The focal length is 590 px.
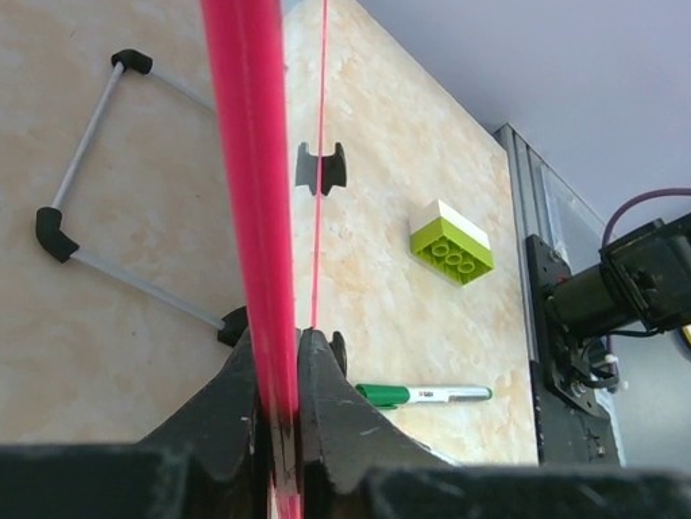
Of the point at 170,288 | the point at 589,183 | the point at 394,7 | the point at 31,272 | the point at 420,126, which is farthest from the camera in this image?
the point at 589,183

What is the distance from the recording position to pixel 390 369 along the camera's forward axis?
1.257ft

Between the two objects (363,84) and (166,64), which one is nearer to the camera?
(166,64)

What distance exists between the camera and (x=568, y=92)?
78.0cm

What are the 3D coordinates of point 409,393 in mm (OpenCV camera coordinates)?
(39, 84, 368)

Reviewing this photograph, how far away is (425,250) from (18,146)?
1.026ft

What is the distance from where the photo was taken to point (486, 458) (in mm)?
412

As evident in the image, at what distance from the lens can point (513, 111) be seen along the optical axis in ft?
2.640

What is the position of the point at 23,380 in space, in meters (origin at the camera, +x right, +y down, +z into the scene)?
(-0.125, 0.047, 0.213)

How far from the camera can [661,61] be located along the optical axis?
29.25 inches

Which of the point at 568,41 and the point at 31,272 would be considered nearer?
the point at 31,272

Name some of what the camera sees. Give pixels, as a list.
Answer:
- wire stand (53, 234)

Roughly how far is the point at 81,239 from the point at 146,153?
0.248 ft

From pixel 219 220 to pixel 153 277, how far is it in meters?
0.065

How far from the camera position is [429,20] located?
0.730 metres

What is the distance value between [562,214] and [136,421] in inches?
26.31

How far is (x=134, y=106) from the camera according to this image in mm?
326

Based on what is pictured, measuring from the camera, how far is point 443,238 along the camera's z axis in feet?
1.537
